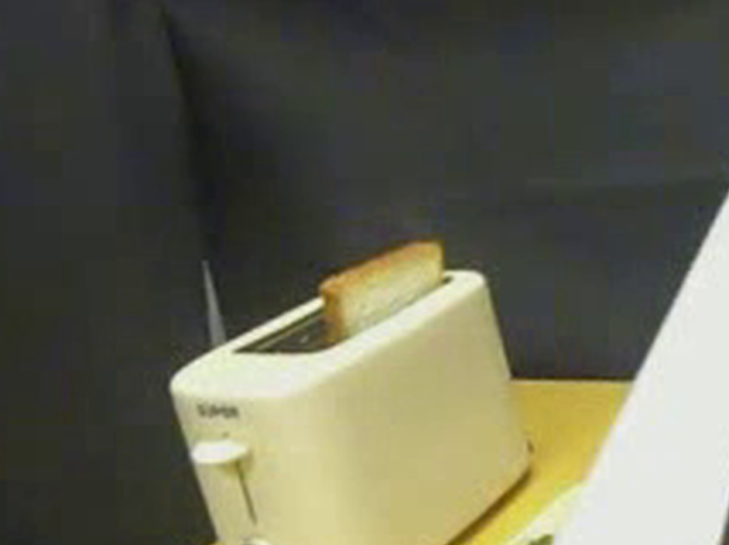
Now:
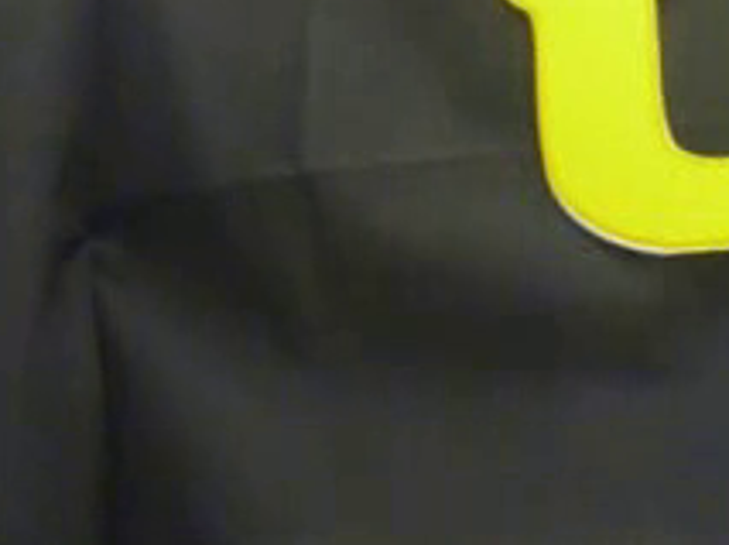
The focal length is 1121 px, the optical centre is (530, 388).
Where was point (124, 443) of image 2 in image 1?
[215, 144]
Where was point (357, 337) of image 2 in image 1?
[418, 11]
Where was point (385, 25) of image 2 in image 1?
out of view
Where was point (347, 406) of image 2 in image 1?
[418, 75]
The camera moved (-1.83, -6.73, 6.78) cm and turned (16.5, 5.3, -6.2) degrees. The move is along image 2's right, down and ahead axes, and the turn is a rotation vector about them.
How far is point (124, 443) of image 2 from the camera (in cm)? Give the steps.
In image 1: (215, 144)
Lens distortion: too large to triangulate
Depth by eye ~ 100.2 cm
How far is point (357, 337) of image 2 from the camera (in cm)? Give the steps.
In image 1: (418, 11)
Lens distortion: too large to triangulate
Depth by eye ~ 94.5 cm
